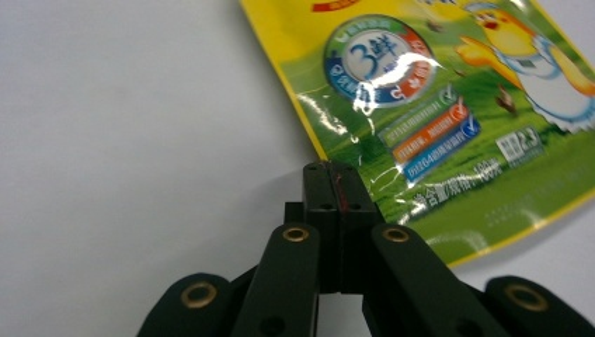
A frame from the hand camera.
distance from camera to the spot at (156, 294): 95mm
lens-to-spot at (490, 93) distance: 114mm
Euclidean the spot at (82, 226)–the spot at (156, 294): 35mm
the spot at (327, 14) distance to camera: 121mm
